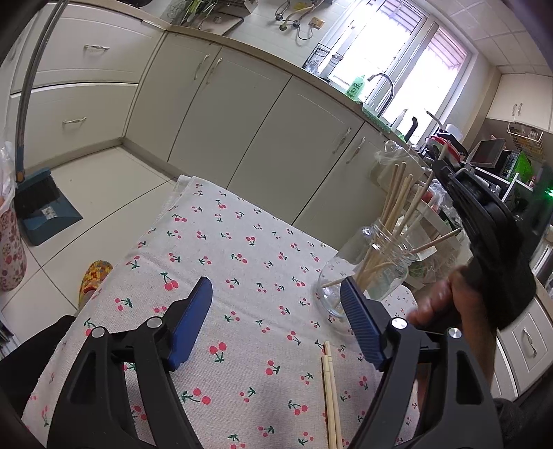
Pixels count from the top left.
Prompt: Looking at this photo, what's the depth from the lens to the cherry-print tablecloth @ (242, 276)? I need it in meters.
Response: Its depth is about 0.213 meters.

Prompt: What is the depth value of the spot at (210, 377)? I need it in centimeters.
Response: 11.4 centimeters, roughly.

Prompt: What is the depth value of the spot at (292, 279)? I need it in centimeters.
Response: Maybe 25.5 centimeters.

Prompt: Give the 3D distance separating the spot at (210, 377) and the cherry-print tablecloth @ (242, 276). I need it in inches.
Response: Roughly 4.4 inches.

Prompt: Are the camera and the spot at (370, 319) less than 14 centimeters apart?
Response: Yes

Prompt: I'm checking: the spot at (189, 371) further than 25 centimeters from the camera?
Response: No

